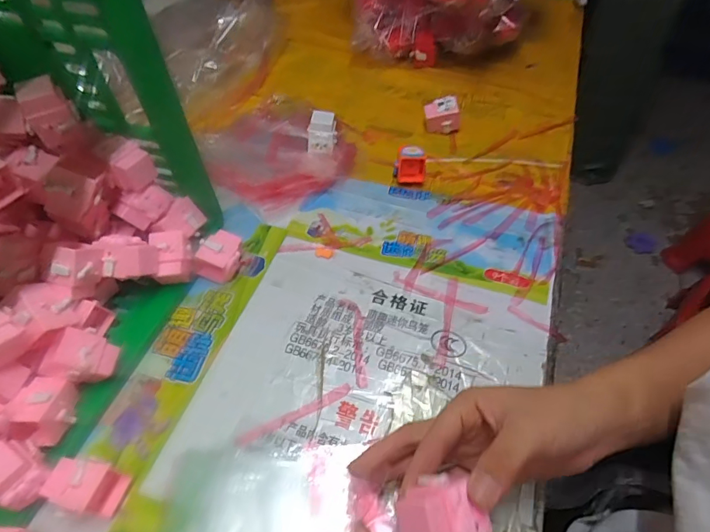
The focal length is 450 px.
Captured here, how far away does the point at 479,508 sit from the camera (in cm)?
24.0

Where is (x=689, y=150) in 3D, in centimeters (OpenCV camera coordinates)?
(123.0, -42.1, 159.8)

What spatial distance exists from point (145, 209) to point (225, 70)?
1.199 ft

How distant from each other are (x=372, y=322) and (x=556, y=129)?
40.8cm

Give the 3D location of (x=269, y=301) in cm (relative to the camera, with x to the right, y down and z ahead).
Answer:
(-8.7, 3.6, 46.0)

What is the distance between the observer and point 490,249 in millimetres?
497

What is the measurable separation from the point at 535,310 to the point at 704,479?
20.5 centimetres

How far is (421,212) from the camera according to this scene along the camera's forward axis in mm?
535

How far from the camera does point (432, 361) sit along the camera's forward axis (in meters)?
0.416

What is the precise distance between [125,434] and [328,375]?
17.3cm

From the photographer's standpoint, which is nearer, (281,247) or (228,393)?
(228,393)

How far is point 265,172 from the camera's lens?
52.8 centimetres

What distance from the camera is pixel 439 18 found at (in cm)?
67.4

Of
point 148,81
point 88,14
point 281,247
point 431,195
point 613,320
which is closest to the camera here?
point 88,14

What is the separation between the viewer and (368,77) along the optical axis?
71.6cm

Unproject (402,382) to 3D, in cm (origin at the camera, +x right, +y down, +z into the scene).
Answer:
(4.4, 10.6, 40.5)

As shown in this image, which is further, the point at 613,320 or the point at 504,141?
the point at 613,320

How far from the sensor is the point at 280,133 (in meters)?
0.602

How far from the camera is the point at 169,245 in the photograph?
0.439 meters

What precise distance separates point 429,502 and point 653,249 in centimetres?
145.2

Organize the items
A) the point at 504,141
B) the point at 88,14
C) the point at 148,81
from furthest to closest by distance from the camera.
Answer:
the point at 504,141, the point at 148,81, the point at 88,14

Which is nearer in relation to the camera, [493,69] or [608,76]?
[493,69]

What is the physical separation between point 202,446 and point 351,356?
147 millimetres
